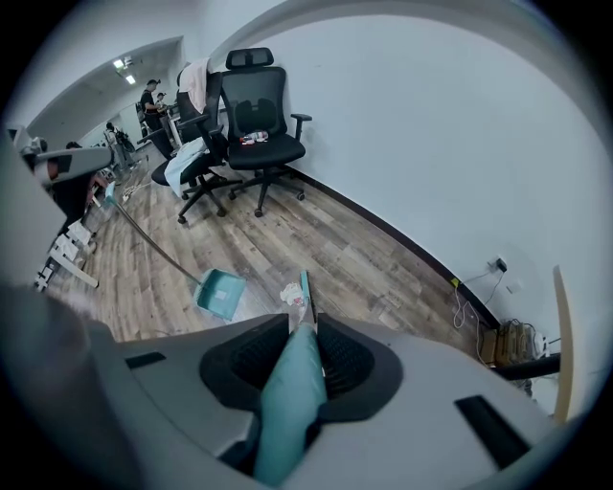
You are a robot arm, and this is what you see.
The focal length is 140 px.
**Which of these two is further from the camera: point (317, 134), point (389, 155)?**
point (317, 134)

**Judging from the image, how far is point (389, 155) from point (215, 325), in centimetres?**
around 136.8 cm

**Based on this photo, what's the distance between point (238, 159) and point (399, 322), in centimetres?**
around 134.3 cm

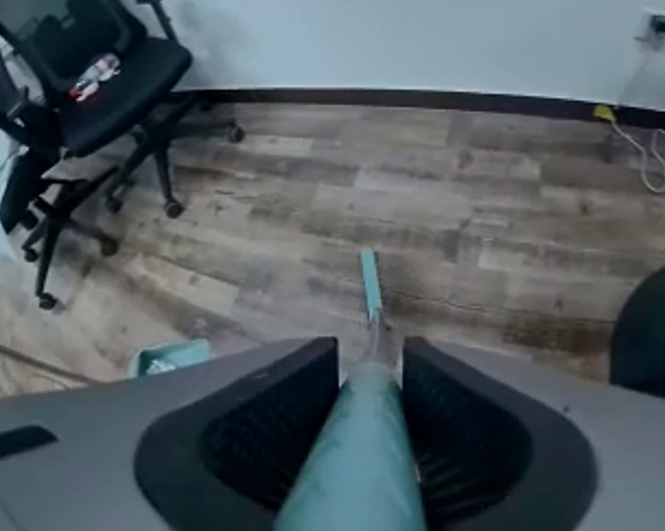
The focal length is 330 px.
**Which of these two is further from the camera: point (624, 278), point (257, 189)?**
point (257, 189)

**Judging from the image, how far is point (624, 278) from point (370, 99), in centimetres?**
around 102.8 cm

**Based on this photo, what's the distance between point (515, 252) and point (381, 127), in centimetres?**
around 63.6 cm

